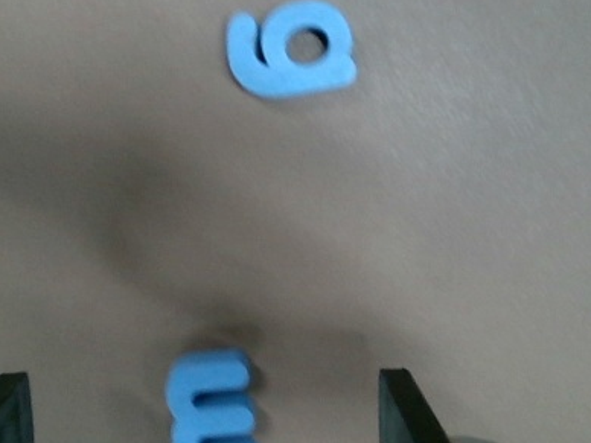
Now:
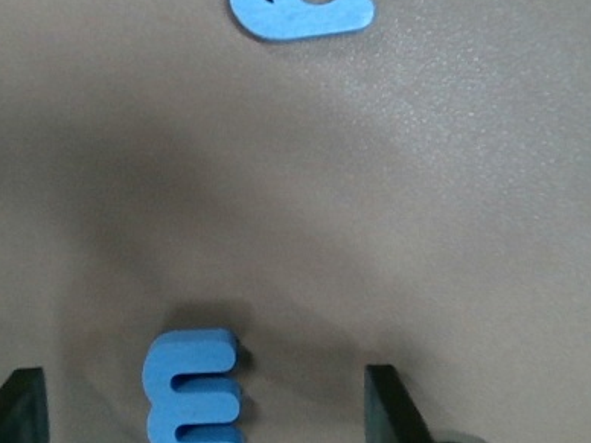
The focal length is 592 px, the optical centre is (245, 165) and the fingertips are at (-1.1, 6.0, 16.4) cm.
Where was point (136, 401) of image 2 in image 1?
[161, 415]
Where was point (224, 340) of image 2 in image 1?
[237, 360]
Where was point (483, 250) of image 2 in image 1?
[463, 269]
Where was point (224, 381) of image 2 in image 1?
[239, 397]
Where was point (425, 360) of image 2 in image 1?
[420, 366]
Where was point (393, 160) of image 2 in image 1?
[379, 194]
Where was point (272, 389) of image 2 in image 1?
[283, 400]
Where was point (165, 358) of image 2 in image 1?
[184, 377]
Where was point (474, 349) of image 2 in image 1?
[462, 356]
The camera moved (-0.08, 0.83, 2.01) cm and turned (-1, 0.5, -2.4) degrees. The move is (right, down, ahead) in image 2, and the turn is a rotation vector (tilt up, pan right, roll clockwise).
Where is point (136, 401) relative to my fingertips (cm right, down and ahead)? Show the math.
Same point in image 1: (161, 415)
Lens distortion: small
Without the rotation = (161, 415) rotated by (1, -0.5, 2.4) degrees = (146, 399)
Shift in x = 146 - 136 = 10 px
Pixels from centre = 146 - 245 = -99 px
Depth = (focal length · move right - pixels from centre · move ahead) / shift = (592 · (-0.08) - (-99) · 2.01) / 10 = (-47.36 - (-198.99)) / 10 = 151.63 / 10 = 15.2 cm
Right of the camera = (x - centre x) · depth / focal length = (136 - 245) · 15.2 / 592 = -2.8 cm
Down from the camera = (y - centre y) · depth / focal length = (401 - 165) · 15.2 / 592 = 6.1 cm
Offset = (right, down, depth) - fingertips = (-2.8, 6.1, 15.2) - (-1.1, 6.0, 16.4) = (-1.7, 0.1, -1.2) cm
Between the fingers? yes
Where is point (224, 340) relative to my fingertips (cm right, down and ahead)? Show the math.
Same point in image 1: (237, 360)
Lens distortion: small
Without the rotation = (237, 360) rotated by (1, -0.5, 2.4) degrees = (224, 348)
Shift in y = 348 - 340 = 8 px, too small to triangulate
Estimated depth ≈ 14.5 cm
Right of the camera = (x - centre x) · depth / focal length = (224 - 245) · 14.5 / 592 = -0.5 cm
Down from the camera = (y - centre y) · depth / focal length = (340 - 165) · 14.5 / 592 = 4.3 cm
Offset = (right, down, depth) - fingertips = (-0.5, 4.3, 14.5) - (-1.1, 6.0, 16.4) = (0.6, -1.7, -1.9) cm
Between the fingers? no
